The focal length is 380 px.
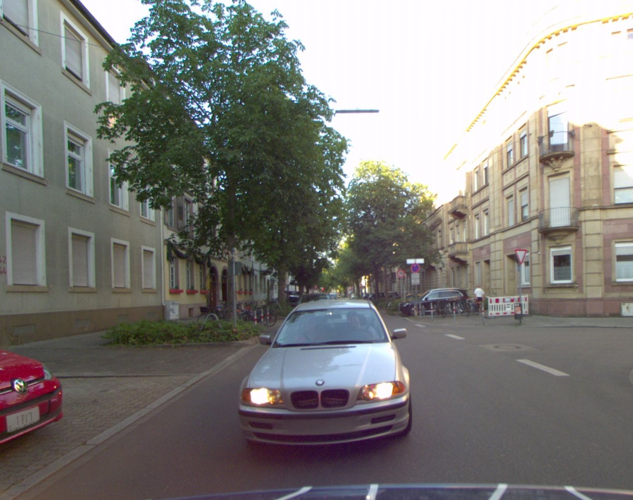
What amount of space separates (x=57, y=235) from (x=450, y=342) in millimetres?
13478

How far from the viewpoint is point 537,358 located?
7916 mm

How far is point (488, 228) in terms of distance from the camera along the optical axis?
25.8 m

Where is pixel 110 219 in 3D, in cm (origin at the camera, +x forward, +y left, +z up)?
(1758, 826, 113)

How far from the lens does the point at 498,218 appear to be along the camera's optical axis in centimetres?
2291

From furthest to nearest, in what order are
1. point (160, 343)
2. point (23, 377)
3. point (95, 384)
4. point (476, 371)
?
point (160, 343) > point (95, 384) > point (476, 371) > point (23, 377)

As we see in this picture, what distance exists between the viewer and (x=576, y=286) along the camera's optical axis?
16.1 meters

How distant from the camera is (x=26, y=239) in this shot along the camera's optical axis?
13.3m

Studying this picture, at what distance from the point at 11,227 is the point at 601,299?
73.1ft

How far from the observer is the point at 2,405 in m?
4.00

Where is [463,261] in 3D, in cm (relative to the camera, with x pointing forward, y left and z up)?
(2947, -1215, -95)

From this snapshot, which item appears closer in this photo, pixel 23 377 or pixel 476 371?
pixel 23 377

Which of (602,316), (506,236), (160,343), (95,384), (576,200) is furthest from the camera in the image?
(506,236)

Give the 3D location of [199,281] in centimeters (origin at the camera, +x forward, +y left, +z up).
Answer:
(2727, 759, -232)

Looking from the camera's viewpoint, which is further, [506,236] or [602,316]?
[506,236]

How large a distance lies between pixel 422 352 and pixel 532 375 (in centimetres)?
342

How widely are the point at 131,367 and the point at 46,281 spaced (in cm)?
627

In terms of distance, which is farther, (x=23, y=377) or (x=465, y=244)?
(x=465, y=244)

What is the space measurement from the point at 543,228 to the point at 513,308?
14.1ft

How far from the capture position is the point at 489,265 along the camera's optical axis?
25.6 meters

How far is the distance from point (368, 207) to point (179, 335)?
2631 cm

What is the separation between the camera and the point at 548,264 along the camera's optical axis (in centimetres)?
1737

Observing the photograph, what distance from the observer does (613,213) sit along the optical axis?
15872 millimetres
